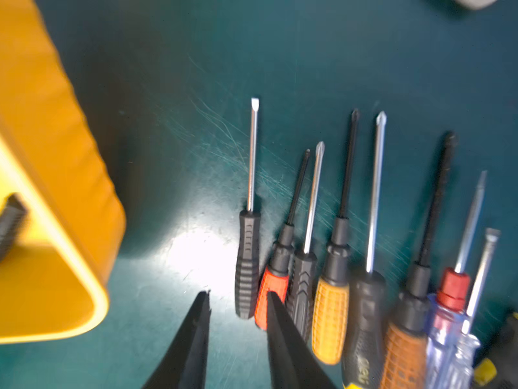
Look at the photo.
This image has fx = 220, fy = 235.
Q1. Is pulling the flat-blade screwdriver at [246, 272] to the left in the photo a way to move it away from the orange handle at [406, 359]?
A1. yes

Q2. Dragging the mouse pointer from the flat-blade screwdriver at [246, 272] to the orange handle at [406, 359] in this image, which way would it move, right or left?
A2. right

